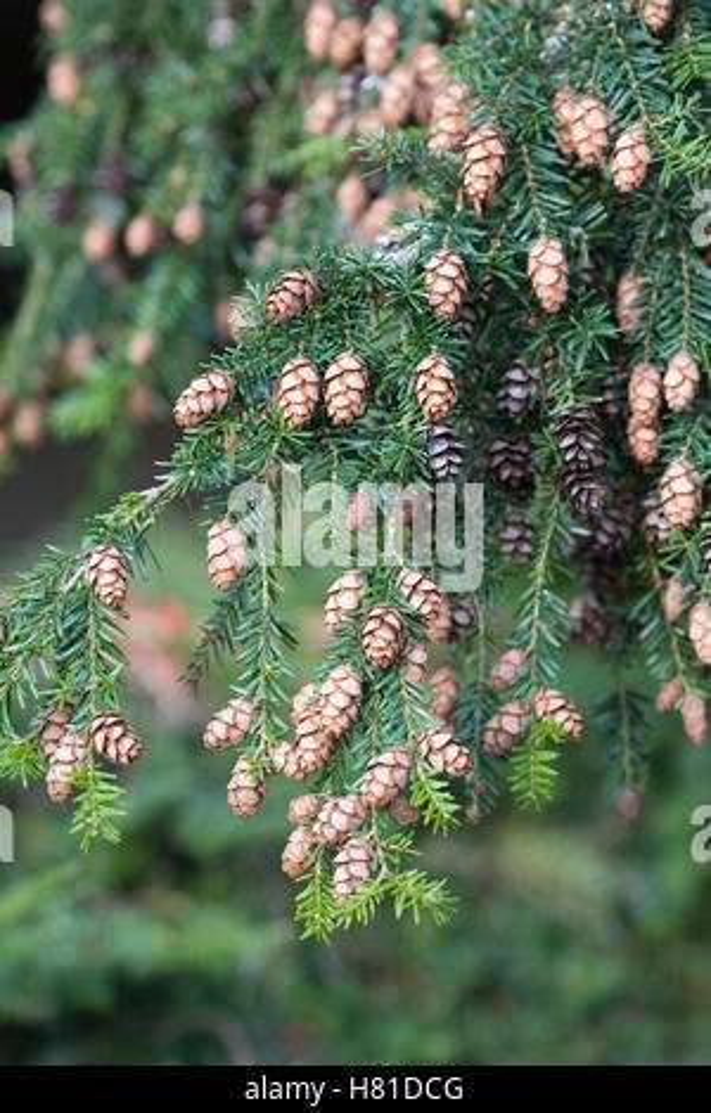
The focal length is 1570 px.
Give me the range from the camera to the pine cone @ (484, 164).
0.426 metres.

What size is the pine cone @ (484, 164) along its longest edge?
0.024 metres.

